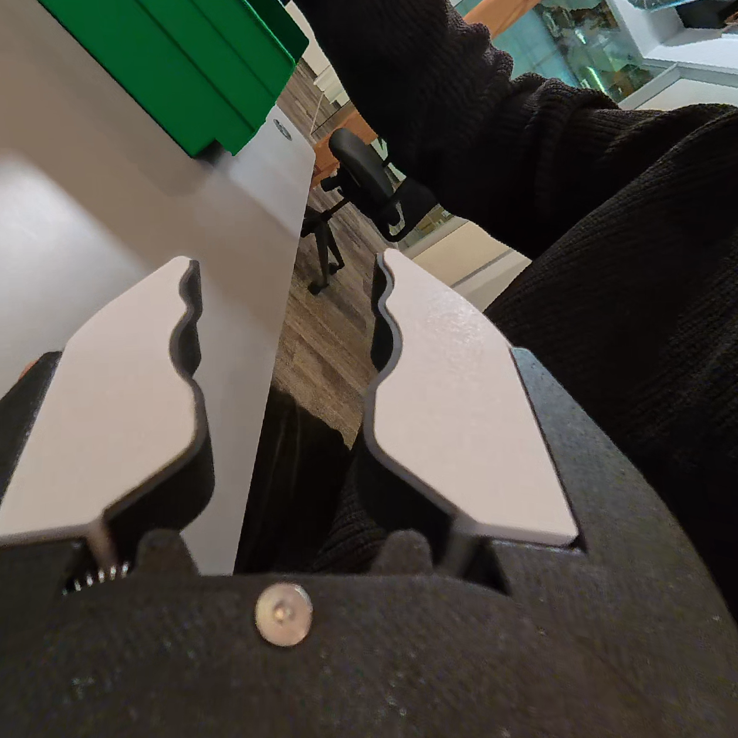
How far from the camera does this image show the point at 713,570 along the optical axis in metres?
0.25

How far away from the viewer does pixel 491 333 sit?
0.10 metres

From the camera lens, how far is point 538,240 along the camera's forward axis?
1.527 ft

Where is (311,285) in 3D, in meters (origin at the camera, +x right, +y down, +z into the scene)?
(-0.296, -0.433, 2.272)

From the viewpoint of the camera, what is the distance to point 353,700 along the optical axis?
0.05 metres

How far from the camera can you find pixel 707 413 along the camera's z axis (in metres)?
0.27

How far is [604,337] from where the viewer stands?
31.7 cm

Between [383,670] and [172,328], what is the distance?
2.67 inches

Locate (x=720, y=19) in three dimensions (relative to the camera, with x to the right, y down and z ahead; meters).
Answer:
(2.402, -2.467, 3.360)

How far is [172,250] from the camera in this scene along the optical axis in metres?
0.24

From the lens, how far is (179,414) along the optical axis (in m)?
0.08

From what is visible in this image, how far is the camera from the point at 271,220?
38.1cm

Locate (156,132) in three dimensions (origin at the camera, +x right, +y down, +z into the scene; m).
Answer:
(-0.148, -0.166, 0.287)
